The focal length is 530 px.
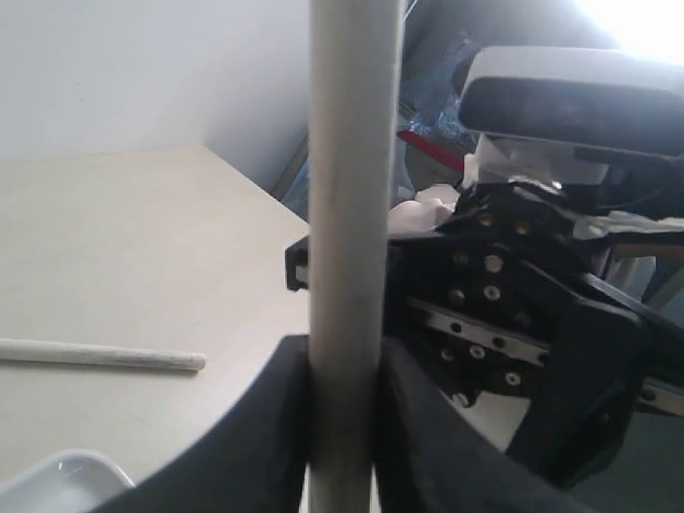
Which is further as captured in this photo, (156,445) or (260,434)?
(156,445)

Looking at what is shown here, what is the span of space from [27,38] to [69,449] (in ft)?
1.230

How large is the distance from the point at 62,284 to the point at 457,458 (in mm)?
475

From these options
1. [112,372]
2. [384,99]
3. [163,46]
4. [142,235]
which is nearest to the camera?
[384,99]

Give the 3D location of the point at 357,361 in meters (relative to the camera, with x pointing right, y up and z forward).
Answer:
(0.003, -0.018, 0.095)

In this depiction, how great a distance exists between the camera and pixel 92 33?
561 mm

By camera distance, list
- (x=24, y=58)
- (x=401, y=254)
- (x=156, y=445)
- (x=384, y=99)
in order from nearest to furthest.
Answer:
1. (x=384, y=99)
2. (x=401, y=254)
3. (x=156, y=445)
4. (x=24, y=58)

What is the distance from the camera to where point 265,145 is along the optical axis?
125.5 cm

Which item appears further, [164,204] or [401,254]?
[164,204]

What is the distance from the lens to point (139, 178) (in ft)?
2.344

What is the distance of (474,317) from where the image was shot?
192mm

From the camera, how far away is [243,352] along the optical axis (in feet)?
1.772

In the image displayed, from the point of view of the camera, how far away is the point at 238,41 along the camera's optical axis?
83.1cm

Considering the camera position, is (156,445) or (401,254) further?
(156,445)

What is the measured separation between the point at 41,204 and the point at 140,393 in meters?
0.249

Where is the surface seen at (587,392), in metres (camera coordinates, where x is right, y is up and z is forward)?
(0.067, -0.037, 0.150)

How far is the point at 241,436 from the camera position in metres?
0.078

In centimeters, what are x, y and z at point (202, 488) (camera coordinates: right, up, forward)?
(-1.6, -2.7, 6.4)

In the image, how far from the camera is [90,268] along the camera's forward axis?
1.677ft

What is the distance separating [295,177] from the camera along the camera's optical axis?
1546 mm

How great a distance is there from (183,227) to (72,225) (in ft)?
0.480

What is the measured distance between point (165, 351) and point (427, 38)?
355.7cm
